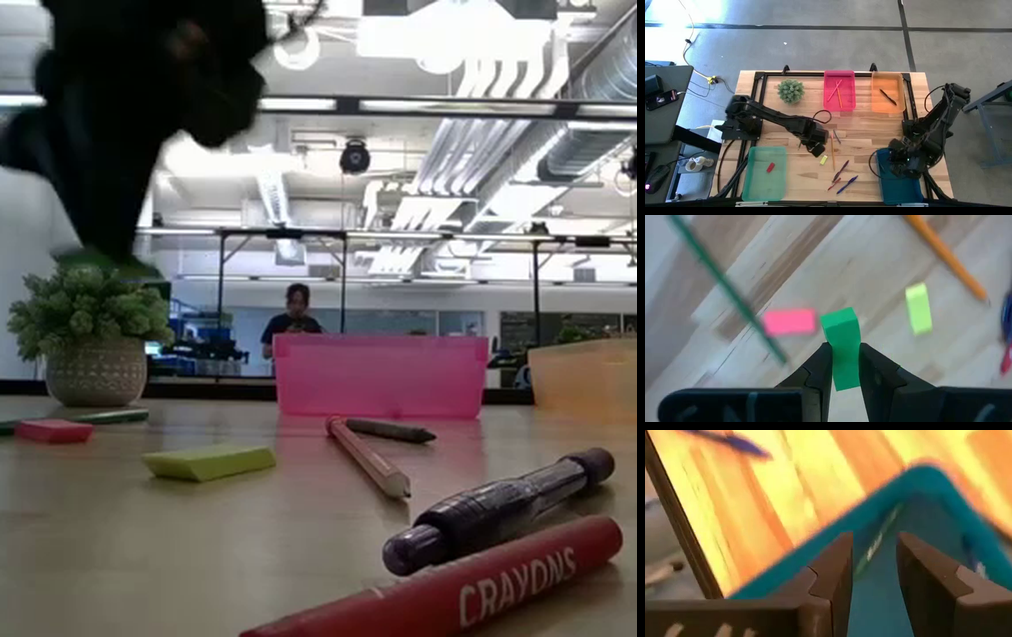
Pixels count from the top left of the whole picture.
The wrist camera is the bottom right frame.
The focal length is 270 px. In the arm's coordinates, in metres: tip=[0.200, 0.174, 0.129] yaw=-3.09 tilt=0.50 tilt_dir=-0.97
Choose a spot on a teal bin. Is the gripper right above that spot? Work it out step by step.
Teal bin: pixel (930, 495)
Spot straight below the gripper: (906, 526)
Offset right in the image ≈ 0.021 m
Offset up in the image ≈ 0.028 m
Image right, in the arm's axes = (cos(yaw), sin(yaw)) = (cos(-3.09), sin(-3.09)) = (-0.999, -0.052)
Image up, in the arm's axes = (-sin(yaw), cos(yaw)) = (0.052, -0.999)
Move = offset right × image right + offset up × image up = 0.021 × (-0.999, -0.052) + 0.028 × (0.052, -0.999) = (-0.020, -0.029) m
Target = tip + move = (0.200, 0.174) + (-0.020, -0.029) = (0.180, 0.145) m
Distance to move = √((-0.020)² + (-0.029)²) = 0.035 m
Lined up (within 0.02 m)? 0.035 ≥ 0.02, so no
